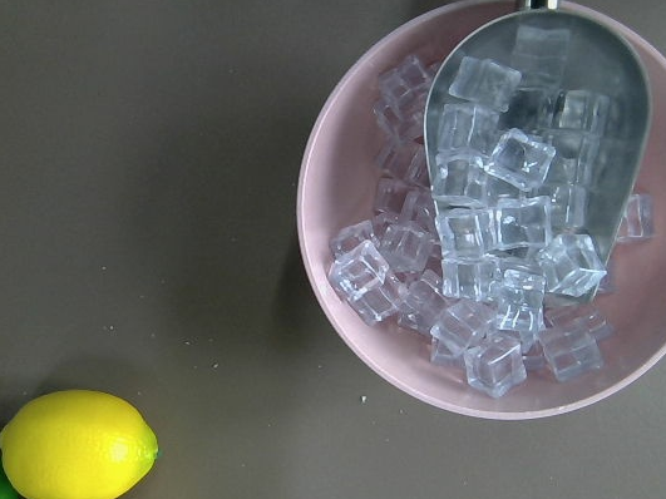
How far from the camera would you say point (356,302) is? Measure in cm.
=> Close to 31.0 cm.
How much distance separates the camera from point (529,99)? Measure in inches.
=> The depth is 11.1 in.
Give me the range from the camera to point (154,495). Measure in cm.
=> Maybe 37.7 cm.
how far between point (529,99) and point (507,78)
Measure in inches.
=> Around 0.6 in, point to point.
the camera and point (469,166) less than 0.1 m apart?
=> No.
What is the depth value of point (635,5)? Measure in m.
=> Its depth is about 0.367 m.
